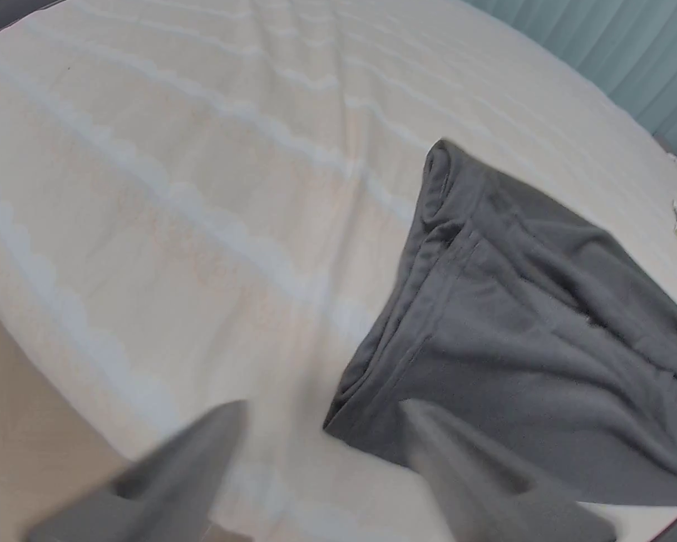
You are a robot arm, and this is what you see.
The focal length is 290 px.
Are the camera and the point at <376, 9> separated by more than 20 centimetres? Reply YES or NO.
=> YES.
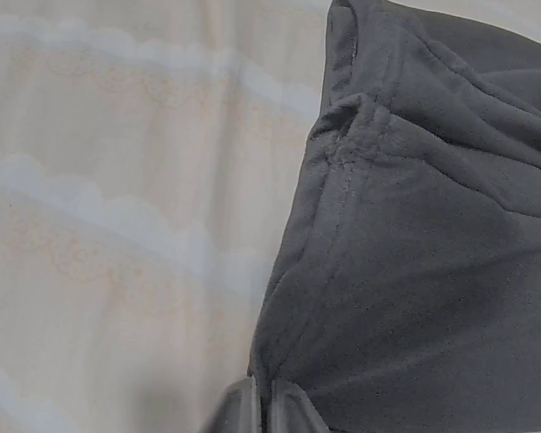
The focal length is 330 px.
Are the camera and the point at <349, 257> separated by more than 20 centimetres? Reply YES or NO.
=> NO.
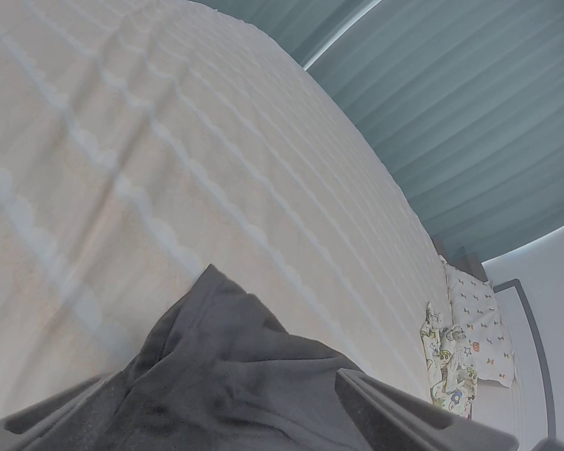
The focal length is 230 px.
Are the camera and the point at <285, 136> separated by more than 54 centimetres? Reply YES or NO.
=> NO.
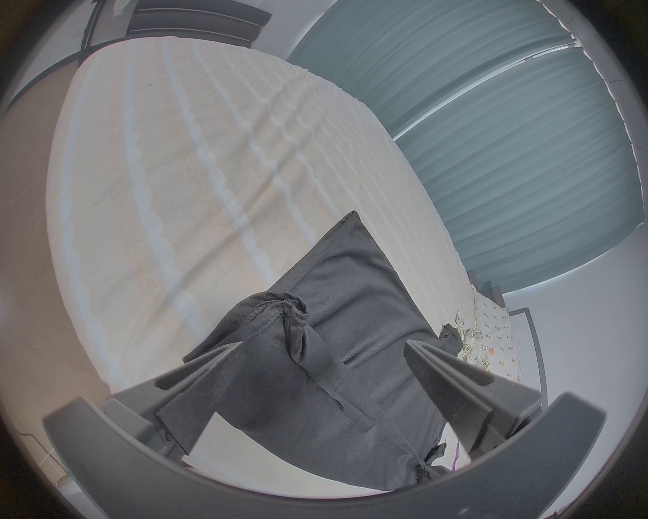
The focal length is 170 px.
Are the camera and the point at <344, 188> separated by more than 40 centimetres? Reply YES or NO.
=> NO.
